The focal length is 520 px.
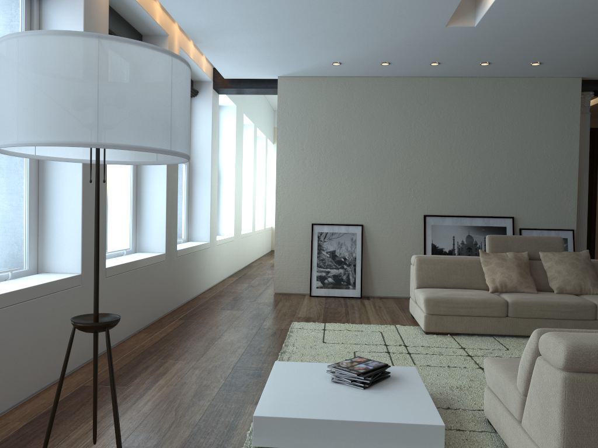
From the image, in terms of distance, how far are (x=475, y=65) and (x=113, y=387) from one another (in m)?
5.88

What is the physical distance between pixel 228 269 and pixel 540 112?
17.4 ft

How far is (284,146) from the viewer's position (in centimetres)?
712

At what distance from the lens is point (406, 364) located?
12.9ft

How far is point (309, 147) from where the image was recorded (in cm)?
710

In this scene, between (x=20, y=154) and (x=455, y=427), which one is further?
(x=455, y=427)

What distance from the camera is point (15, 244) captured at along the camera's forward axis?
3492mm

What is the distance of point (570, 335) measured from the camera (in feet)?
6.68

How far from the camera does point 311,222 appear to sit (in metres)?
7.12

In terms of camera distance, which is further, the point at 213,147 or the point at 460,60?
the point at 213,147

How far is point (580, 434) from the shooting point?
6.23 ft

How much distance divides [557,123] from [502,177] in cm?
100

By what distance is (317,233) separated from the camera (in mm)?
7084

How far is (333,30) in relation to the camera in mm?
5251

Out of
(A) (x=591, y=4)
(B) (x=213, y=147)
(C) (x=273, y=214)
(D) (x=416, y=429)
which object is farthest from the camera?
(C) (x=273, y=214)

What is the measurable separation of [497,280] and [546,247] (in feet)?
2.50

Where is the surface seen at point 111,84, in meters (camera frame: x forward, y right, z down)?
(1.69, -0.61, -0.45)

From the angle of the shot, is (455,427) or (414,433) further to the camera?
(455,427)

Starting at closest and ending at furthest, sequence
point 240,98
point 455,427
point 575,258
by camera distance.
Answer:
point 455,427 < point 575,258 < point 240,98

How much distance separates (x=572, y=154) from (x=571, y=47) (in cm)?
171

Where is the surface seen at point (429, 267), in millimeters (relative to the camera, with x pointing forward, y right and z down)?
(5429, 1368, 456)

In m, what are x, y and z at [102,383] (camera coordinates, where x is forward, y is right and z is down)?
(3.41, -1.29, 1.05)

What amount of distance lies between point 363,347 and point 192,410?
1775 millimetres
